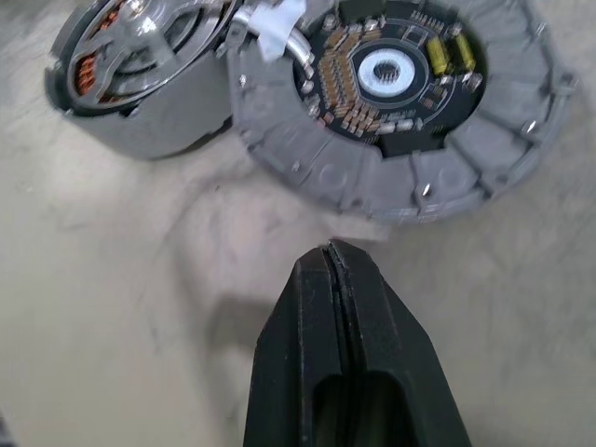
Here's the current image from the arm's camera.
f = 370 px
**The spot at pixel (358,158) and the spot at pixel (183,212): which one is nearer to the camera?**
The spot at pixel (358,158).

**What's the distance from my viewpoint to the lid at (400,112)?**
4.4 inches.

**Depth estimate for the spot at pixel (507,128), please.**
3.9 inches.

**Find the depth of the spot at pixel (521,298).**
3.7 inches.

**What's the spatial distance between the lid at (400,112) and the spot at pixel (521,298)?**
2.4 inches.

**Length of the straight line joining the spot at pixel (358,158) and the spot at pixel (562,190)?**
2.2 inches.

